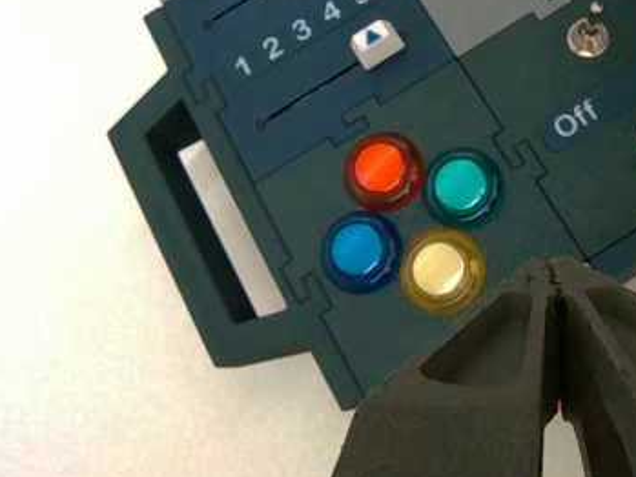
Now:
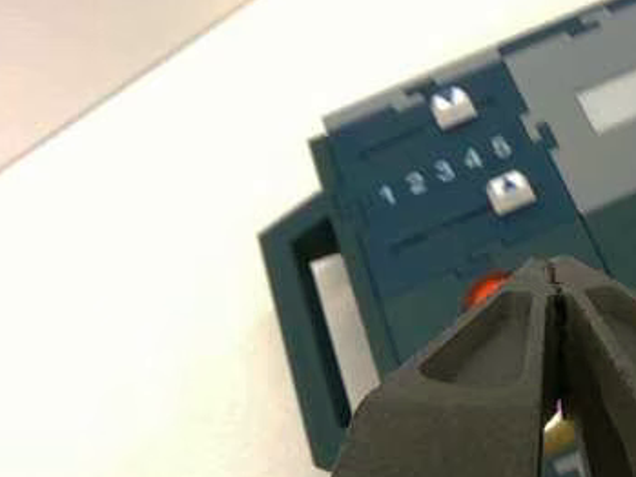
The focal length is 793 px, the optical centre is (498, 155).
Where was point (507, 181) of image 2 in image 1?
[371, 31]
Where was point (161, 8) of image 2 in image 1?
out of view
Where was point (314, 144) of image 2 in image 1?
[151, 20]
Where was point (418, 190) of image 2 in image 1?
[275, 55]
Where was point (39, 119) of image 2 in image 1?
out of view
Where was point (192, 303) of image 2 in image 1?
[64, 211]
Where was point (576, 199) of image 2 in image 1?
[450, 40]
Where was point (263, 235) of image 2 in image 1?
[114, 133]
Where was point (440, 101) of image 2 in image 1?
out of view
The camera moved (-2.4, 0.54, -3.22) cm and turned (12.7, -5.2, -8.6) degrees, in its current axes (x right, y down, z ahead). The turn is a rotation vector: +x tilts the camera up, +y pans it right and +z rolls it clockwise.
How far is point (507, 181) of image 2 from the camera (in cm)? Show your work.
Match in image 1: (371, 31)
Lens distortion: small
Corrected for the turn = (371, 31) rotated by (-12.7, 5.2, 8.6) degrees = (451, 196)
Parallax in x = 451 - 507 = -56 px
Pixels from centre = 451 - 498 = -47 px
Depth = (focal length · move right - pixels from centre · move ahead) / parallax = (793 · (-2.4) - (-47) · (-3.22)) / (-56) = (-1903.2 - 151.34) / (-56) = -2054.54 / (-56) = 36.7 cm
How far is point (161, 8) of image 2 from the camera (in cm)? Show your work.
Match in image 1: out of view, so can't triangulate
Estimated depth ≈ 52.5 cm
